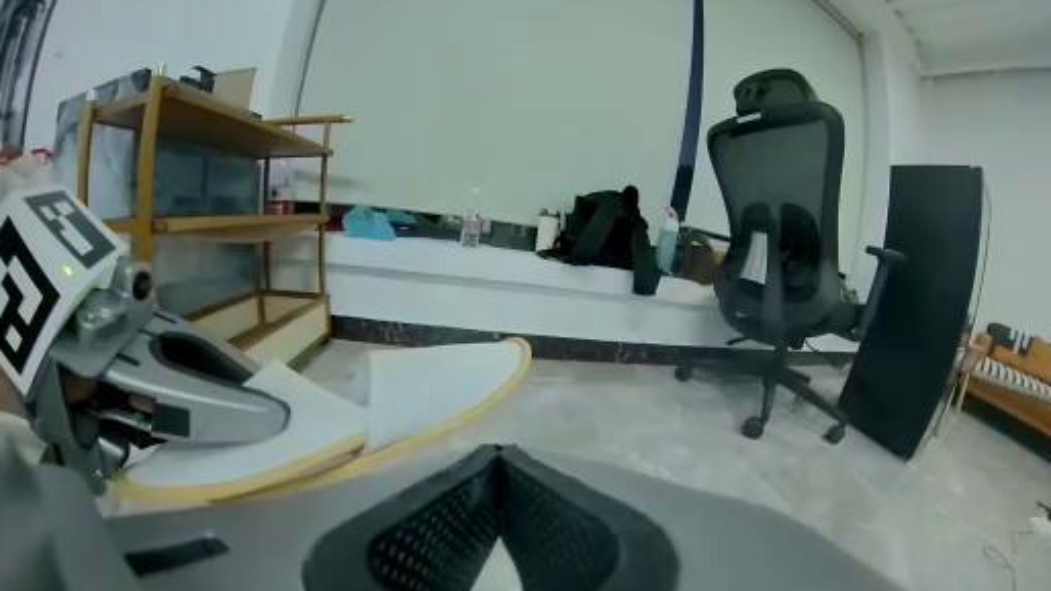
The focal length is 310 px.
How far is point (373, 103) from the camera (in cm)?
107.8
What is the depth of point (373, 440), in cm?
16.6
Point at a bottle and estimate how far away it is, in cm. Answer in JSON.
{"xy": [665, 252], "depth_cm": 118.8}
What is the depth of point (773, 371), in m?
0.910
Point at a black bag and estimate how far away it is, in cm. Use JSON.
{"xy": [606, 230], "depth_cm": 103.2}
